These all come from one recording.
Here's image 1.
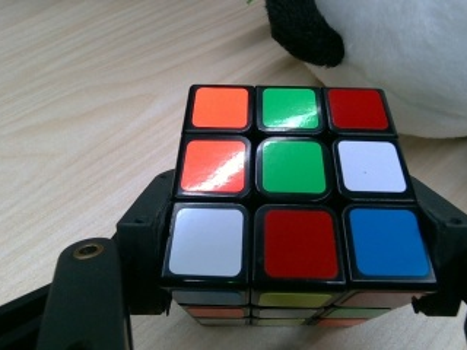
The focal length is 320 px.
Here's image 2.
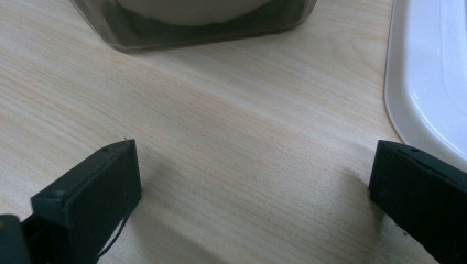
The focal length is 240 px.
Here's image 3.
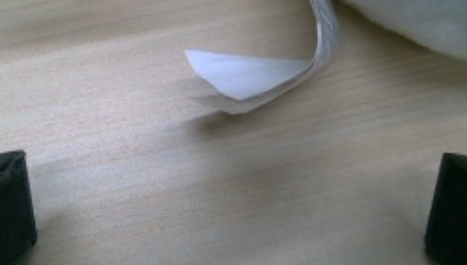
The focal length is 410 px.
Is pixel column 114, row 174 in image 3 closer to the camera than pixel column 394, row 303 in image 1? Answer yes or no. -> No.
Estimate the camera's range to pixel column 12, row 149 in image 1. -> 0.153m.
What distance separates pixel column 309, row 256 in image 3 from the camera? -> 0.097m.
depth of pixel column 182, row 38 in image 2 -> 0.124m.
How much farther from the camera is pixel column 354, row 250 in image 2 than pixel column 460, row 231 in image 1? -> 0.027m.
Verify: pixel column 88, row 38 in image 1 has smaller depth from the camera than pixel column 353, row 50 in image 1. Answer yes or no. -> No.
